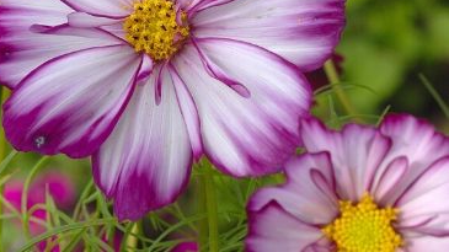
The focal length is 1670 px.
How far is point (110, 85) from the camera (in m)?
0.339
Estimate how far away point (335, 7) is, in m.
0.328
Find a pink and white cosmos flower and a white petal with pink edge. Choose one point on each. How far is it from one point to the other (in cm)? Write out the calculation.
Pink and white cosmos flower: at (156, 35), depth: about 34.3 cm
White petal with pink edge: at (145, 151), depth: about 33.3 cm
Offset across the image: about 2.3 cm
Depth offset = 34.3 - 33.3 = 1.0 cm
Distance = sqrt(offset across the image^2 + depth offset^2) = sqrt(2.3^2 + 1.0^2) = 2.5 cm
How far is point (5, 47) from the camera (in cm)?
33.8
